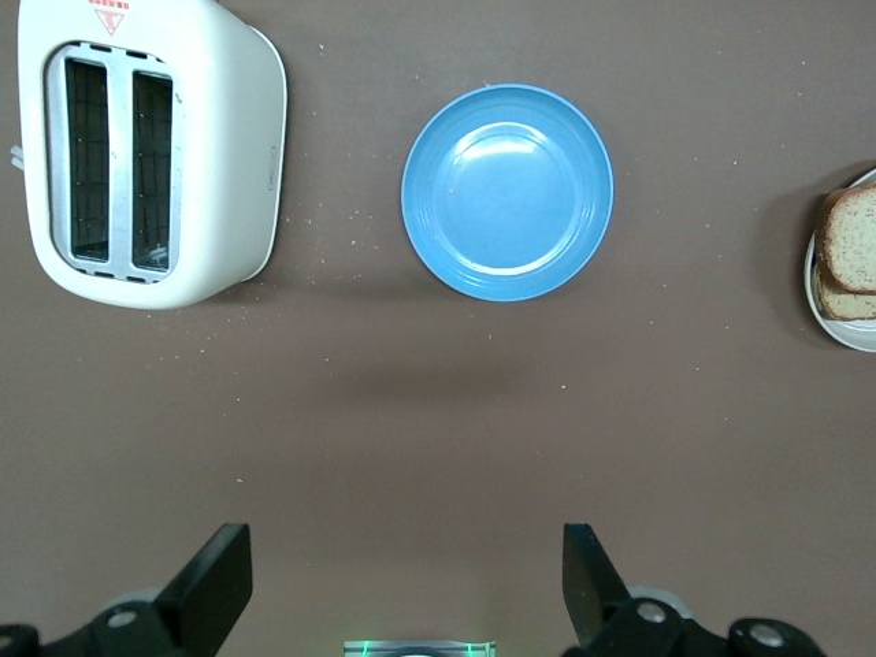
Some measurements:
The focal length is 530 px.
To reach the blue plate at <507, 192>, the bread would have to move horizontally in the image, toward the left.
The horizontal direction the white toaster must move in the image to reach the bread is right.
